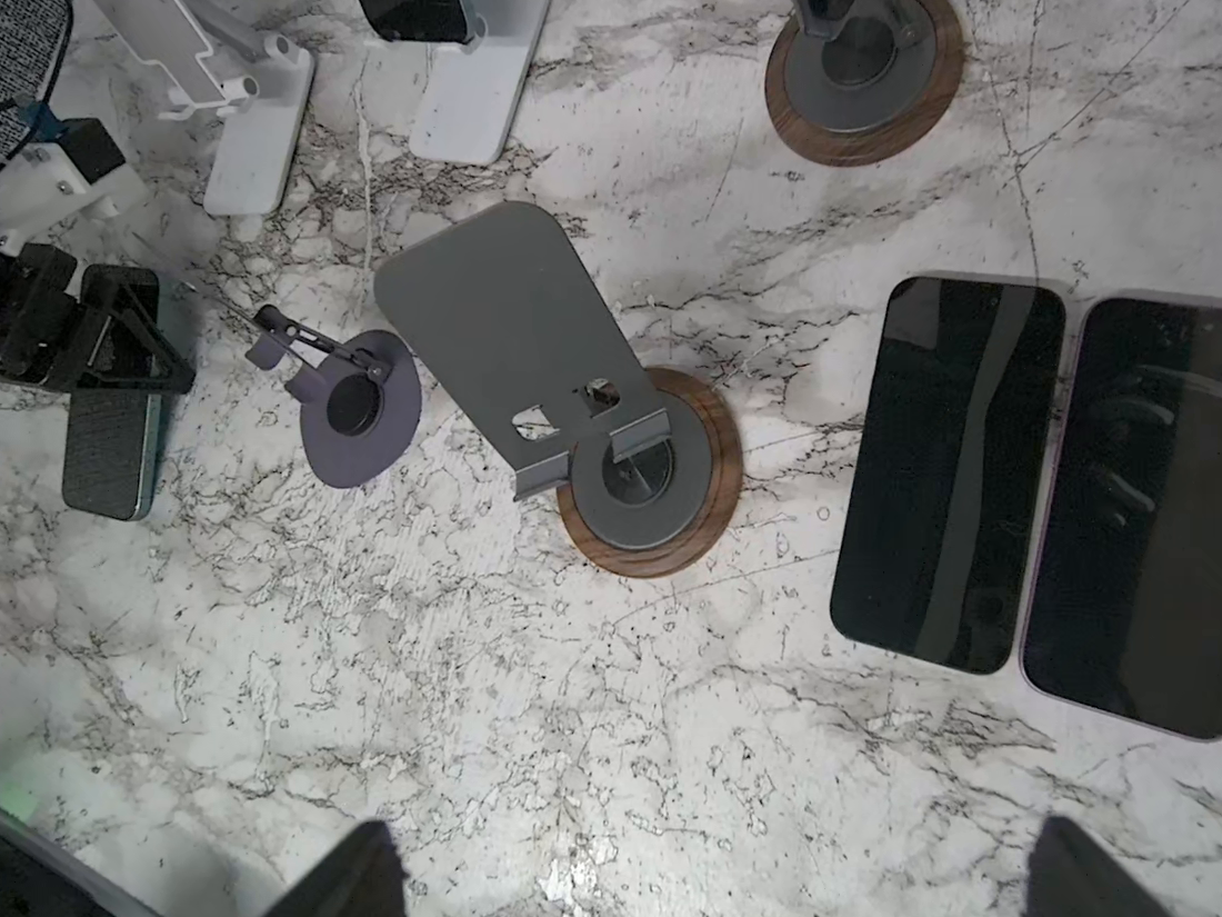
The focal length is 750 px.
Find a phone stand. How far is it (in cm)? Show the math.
Location: (618, 434)
Edges: (426, 240), (710, 546)
Size in the image = √((710 − 426)² + (546 − 240)²) = 417 px
True size ≈ 16.8 cm
Depth = focal length × true size ÷ size in the image = 750 × 16.8 ÷ 417 = 30.2 cm
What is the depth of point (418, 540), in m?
0.399
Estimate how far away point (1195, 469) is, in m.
0.278
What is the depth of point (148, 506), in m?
0.471
